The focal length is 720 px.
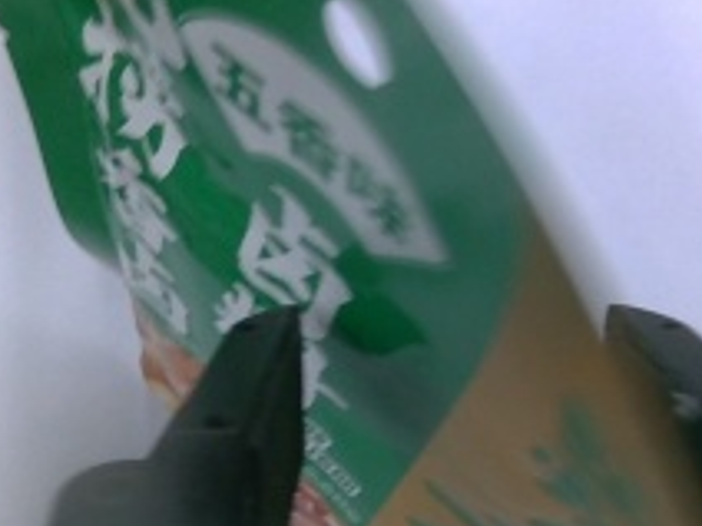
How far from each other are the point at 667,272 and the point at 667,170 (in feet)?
0.15

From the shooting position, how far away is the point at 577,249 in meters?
0.28

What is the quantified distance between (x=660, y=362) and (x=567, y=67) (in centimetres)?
25.4

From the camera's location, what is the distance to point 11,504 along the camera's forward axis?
0.25 m

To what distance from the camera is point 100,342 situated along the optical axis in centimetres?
27.2

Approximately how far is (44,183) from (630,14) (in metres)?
0.26

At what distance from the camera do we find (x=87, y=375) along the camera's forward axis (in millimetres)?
268

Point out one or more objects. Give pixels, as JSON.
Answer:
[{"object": "pouch", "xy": [352, 253]}]

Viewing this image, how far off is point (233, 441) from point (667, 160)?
26.5 centimetres

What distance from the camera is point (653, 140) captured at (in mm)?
293

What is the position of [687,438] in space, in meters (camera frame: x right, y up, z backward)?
(0.036, -0.019, -0.073)

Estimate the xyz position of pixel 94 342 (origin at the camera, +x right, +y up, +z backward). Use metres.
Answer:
(-0.095, -0.030, -0.273)

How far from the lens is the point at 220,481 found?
69mm

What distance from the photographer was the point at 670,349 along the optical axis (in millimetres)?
84

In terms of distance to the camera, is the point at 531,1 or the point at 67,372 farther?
the point at 531,1

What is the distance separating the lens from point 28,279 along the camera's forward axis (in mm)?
284

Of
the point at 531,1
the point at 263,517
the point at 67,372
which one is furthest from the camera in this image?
the point at 531,1
